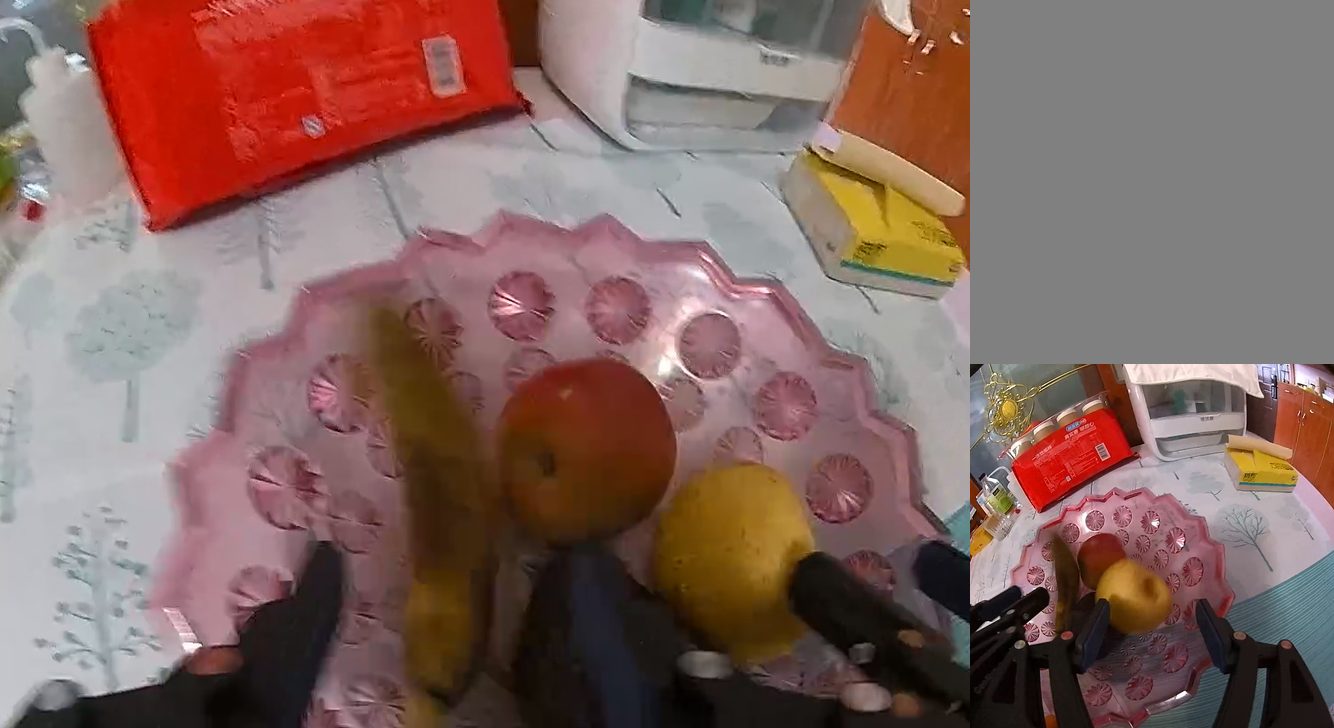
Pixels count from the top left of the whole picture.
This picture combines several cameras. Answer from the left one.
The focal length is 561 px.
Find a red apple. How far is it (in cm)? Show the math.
Location: (588, 450)
Opposite edges: (496, 460), (677, 439)
Span in pixels = sqrt((677 - 496)^2 + (460 - 439)^2) = 182 px
Real span ≈ 6.3 cm
Distance from the camera = focal length * real span / span in pixels = 561 * 6.3 / 182 = 19.4 cm
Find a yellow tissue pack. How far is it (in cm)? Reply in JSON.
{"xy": [885, 236], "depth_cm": 27.9}
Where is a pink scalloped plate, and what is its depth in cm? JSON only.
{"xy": [639, 245], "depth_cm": 22.6}
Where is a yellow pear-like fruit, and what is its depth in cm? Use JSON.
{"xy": [730, 554], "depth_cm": 14.1}
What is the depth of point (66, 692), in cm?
6.7
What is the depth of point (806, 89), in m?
0.33
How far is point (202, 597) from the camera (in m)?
0.14
